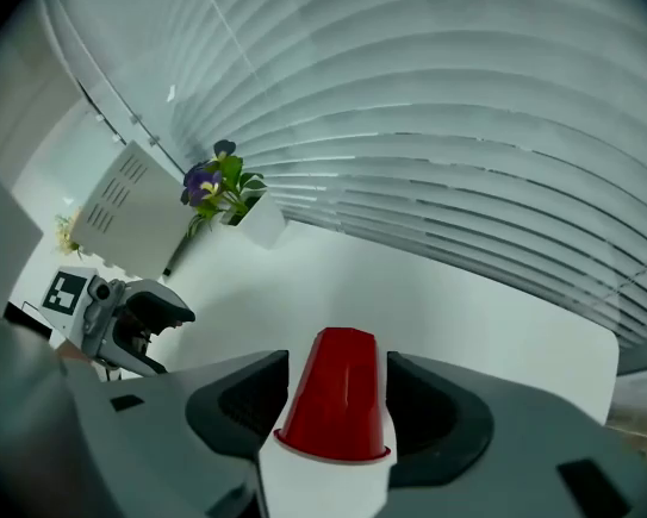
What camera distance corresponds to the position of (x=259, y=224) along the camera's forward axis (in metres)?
0.240

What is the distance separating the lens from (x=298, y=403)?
0.309ft

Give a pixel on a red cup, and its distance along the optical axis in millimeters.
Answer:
[338,393], 94 millimeters

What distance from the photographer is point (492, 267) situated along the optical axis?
0.135 m

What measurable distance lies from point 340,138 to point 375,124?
0.122 ft

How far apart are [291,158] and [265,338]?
21.4 cm

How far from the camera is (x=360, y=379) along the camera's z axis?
3.96 inches

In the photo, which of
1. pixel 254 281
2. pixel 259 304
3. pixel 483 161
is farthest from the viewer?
pixel 254 281

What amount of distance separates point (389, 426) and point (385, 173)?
0.213 m

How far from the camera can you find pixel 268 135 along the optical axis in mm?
181

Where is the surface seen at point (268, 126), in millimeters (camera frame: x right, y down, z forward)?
(-62, -144, 170)

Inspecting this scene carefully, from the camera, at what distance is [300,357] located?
0.171 m

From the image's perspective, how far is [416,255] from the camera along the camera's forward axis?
18.3 centimetres

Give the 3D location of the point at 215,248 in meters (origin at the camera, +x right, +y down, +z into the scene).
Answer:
(-0.236, -0.024, 0.365)

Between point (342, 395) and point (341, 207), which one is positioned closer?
point (342, 395)

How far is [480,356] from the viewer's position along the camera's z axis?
106 mm

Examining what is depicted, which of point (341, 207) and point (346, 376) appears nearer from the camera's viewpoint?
point (346, 376)

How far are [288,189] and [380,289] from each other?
19.2 centimetres
